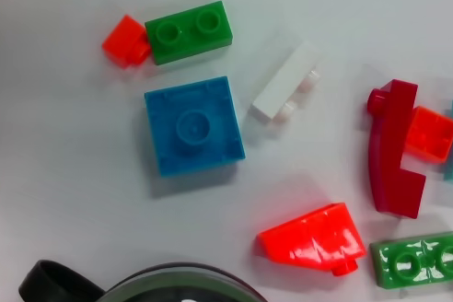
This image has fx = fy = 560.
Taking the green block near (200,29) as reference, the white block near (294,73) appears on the right side in the photo.
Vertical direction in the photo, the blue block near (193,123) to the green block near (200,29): up.
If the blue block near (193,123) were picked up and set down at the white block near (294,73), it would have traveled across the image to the right.
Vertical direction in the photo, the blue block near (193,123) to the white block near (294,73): up.
